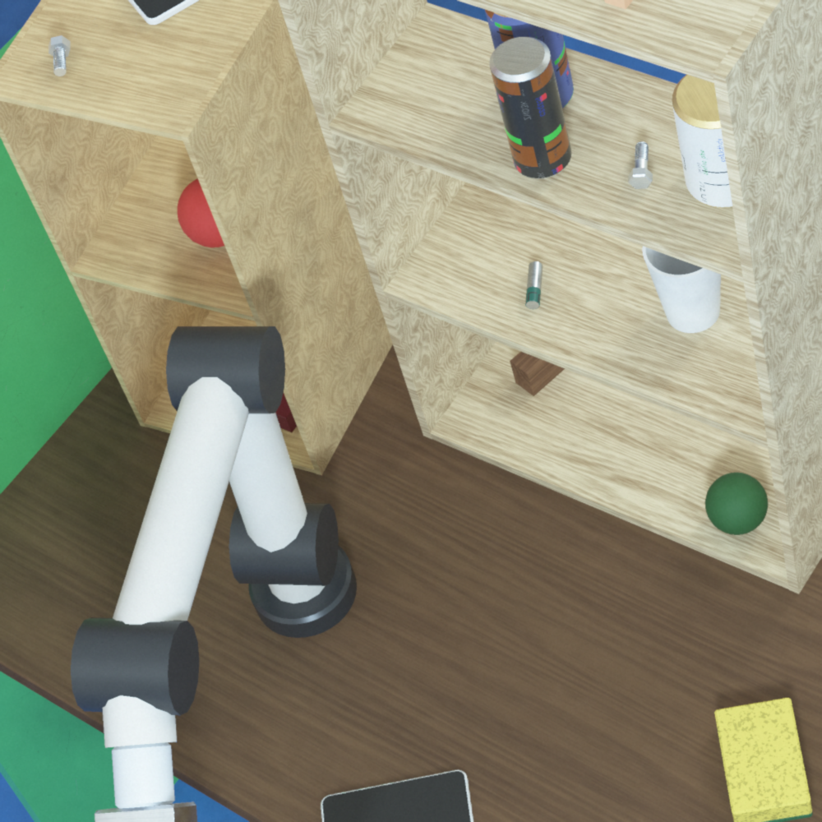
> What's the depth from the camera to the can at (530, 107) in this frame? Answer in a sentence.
As far as I can tell, the can at (530, 107) is 2.2m from the camera.
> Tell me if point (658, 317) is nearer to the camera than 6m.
yes
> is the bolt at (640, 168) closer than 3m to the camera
yes
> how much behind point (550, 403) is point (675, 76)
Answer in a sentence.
The distance from the camera to point (675, 76) minus the distance to point (550, 403) comes out to 1.2m.
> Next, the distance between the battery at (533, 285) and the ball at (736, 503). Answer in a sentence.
The distance separating the battery at (533, 285) and the ball at (736, 503) is roughly 0.3m.
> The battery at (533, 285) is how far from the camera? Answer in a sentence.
From the viewpoint of this photo, the battery at (533, 285) is 2.5m away.
